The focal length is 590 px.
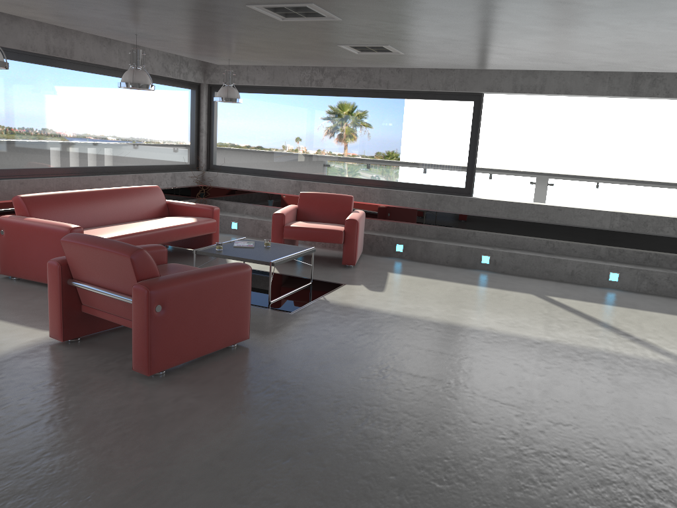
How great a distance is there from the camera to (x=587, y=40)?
495 cm

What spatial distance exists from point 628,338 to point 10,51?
7.35m

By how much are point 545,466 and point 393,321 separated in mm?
2544

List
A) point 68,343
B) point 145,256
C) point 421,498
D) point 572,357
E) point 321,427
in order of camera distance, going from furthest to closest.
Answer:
point 572,357 → point 68,343 → point 145,256 → point 321,427 → point 421,498

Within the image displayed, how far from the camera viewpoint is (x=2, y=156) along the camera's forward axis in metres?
6.92

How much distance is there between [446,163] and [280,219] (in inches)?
109

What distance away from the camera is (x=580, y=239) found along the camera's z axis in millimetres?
8099

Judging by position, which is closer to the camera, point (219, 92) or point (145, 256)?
point (145, 256)

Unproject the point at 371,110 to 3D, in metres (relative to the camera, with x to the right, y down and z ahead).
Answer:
(0.52, -2.25, 9.16)

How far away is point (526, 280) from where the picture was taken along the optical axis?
7.79m

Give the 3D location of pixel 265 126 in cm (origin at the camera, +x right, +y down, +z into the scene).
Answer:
(-124, -215, 992)

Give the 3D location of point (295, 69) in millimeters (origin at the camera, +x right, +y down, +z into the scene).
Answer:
(-680, -2935, 9346)

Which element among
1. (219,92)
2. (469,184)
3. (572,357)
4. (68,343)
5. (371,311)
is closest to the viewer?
(68,343)

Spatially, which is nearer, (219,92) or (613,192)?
(219,92)

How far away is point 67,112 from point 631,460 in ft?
24.4

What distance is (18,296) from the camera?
18.6ft

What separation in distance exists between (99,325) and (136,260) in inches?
43.6

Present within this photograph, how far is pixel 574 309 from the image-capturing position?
652 cm

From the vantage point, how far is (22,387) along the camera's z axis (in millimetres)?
3752

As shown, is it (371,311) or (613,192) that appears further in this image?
(613,192)

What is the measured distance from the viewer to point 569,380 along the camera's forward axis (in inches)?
176

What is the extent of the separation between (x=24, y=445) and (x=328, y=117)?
23.9 feet

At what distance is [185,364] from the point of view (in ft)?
14.1
